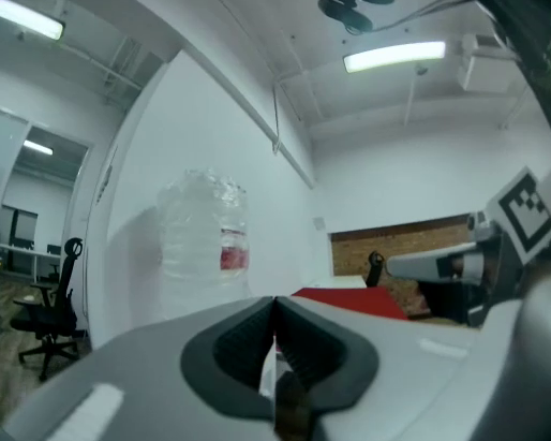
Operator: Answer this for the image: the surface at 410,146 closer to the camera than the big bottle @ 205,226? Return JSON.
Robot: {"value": false}
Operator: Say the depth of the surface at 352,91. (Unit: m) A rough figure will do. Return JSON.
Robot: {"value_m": 1.7}
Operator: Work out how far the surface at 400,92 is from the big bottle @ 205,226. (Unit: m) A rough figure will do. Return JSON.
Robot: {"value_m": 2.8}
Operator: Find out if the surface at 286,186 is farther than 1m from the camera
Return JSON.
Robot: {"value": true}
